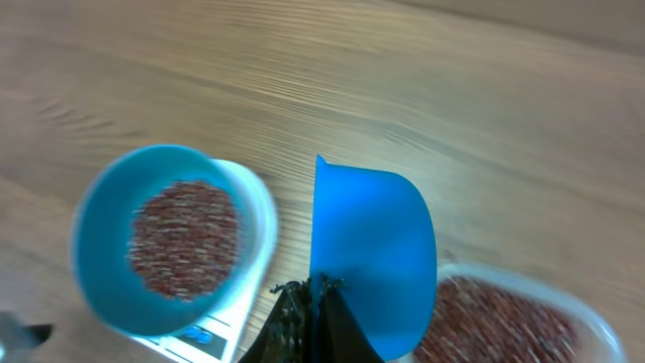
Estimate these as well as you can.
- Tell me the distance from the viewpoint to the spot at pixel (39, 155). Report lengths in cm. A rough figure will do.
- 44 cm
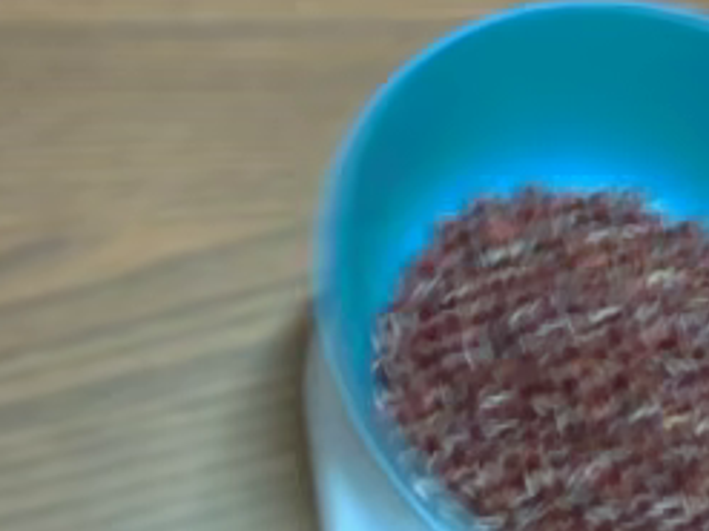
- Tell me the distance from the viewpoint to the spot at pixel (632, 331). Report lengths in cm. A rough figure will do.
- 25 cm
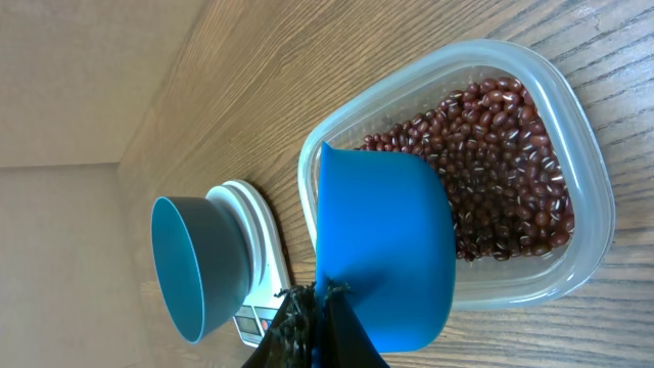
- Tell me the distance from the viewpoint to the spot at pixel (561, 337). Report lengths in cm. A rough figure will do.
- 19 cm
